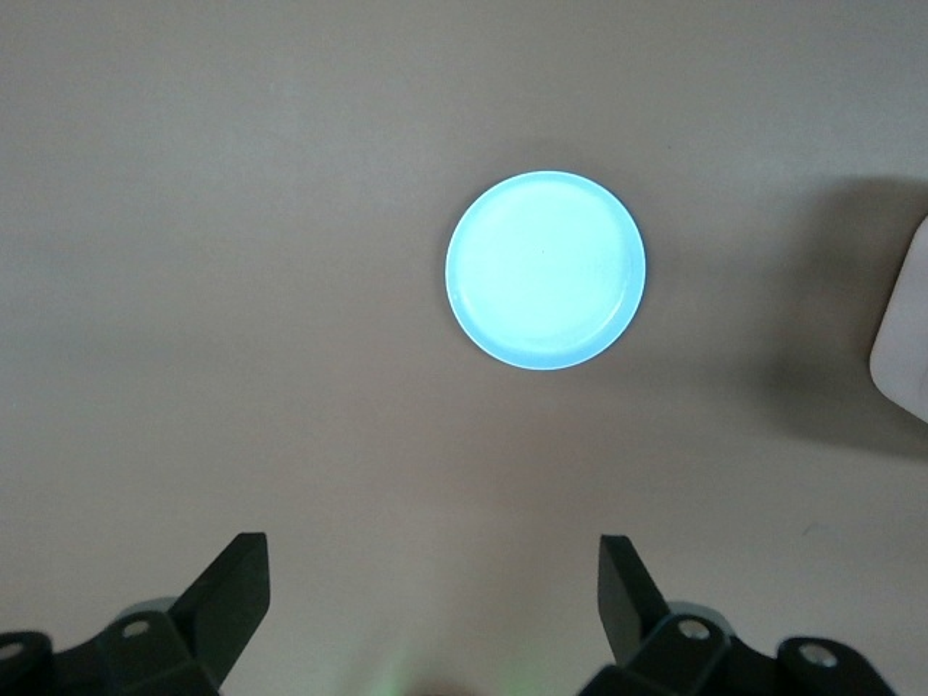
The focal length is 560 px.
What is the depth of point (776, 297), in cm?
53.0
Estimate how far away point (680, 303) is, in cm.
53.9
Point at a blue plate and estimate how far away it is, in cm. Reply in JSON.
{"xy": [545, 253], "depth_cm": 53.2}
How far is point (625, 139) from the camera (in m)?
0.506
